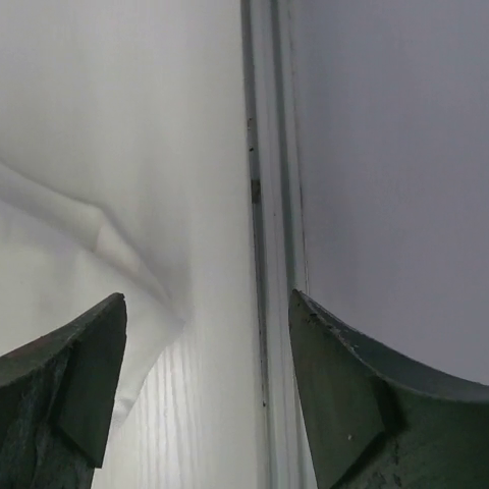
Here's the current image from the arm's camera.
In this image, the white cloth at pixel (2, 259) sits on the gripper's left.
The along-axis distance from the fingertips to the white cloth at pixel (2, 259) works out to 0.074 m.
